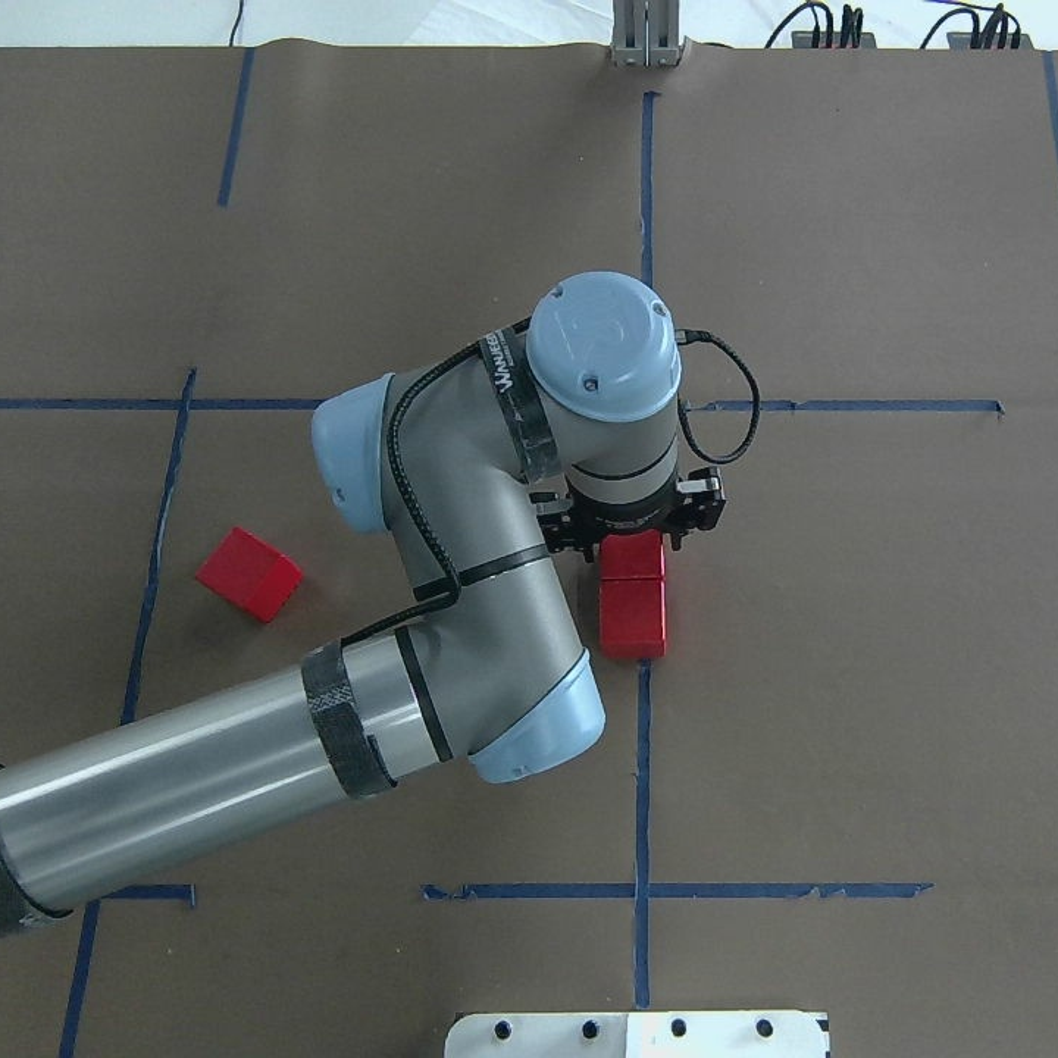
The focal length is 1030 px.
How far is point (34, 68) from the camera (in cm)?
102.4
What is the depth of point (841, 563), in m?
0.849
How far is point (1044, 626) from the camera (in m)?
0.829
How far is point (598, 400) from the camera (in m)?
0.515
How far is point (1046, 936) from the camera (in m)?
0.749
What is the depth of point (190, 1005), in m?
0.726
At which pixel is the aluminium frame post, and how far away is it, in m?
(642, 33), 0.992 m
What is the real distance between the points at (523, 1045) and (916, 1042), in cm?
27.4
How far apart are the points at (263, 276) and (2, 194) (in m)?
0.276
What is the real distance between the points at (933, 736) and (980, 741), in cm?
3.6
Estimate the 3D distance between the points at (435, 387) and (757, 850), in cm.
43.6
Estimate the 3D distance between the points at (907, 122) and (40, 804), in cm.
91.8
